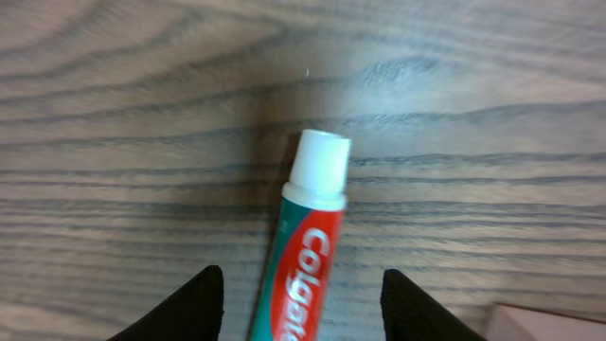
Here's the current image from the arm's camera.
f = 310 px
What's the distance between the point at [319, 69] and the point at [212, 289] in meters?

roughly 0.079 metres

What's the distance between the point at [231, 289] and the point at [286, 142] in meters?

roughly 0.062 metres

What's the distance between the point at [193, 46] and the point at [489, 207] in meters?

roughly 0.123 metres

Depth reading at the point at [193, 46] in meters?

The depth is 0.107 metres.

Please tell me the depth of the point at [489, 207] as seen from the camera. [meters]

Depth: 0.116 metres.

